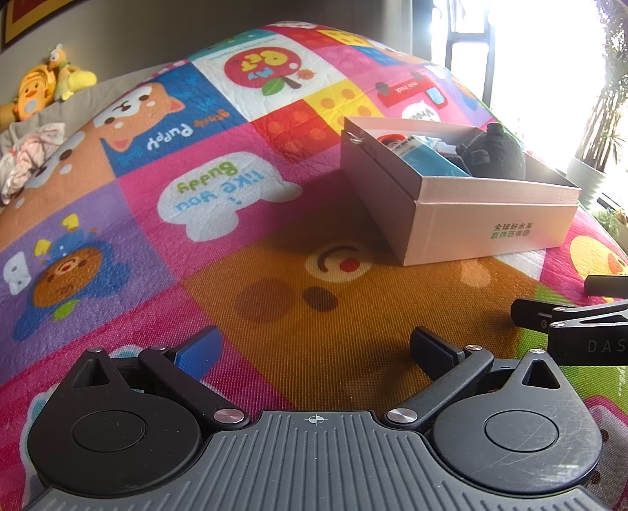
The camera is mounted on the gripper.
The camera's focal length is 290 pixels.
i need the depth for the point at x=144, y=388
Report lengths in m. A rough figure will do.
0.09 m, roughly.
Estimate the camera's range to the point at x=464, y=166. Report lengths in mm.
About 224 mm.
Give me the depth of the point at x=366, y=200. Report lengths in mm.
Estimated at 271 mm.
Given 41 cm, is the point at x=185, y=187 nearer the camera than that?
Yes.
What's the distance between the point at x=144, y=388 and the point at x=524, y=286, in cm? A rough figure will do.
It's about 25 cm.
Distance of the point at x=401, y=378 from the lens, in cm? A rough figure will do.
Depth: 14 cm.
